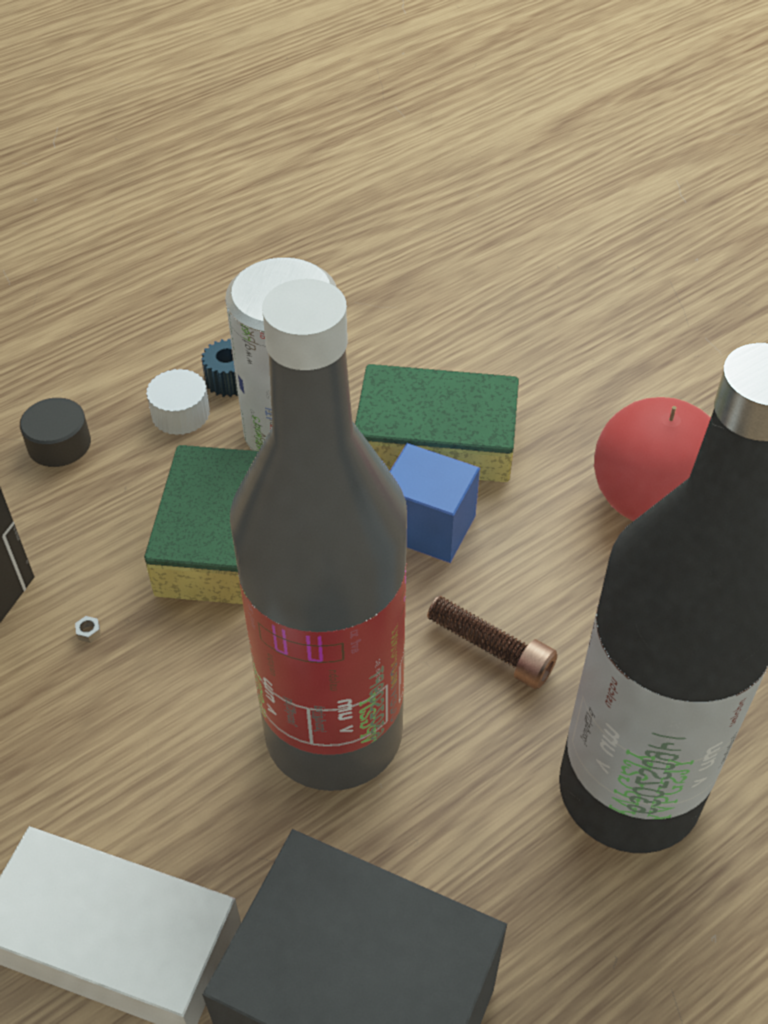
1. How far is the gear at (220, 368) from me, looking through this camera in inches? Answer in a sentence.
The z-distance from the camera to the gear at (220, 368) is 31.8 inches.
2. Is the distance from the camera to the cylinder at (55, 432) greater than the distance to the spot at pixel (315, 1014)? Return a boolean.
True
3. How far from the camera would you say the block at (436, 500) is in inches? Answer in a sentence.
The block at (436, 500) sits 27.7 inches from the camera.
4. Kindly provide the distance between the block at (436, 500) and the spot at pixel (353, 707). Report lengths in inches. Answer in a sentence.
The distance separating the block at (436, 500) and the spot at pixel (353, 707) is roughly 6.6 inches.
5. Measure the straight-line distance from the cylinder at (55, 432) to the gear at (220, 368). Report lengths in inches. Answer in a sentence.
The Euclidean distance from the cylinder at (55, 432) to the gear at (220, 368) measures 4.6 inches.
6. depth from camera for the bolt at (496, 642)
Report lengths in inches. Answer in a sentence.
Measured from the camera, the bolt at (496, 642) is 26.6 inches away.
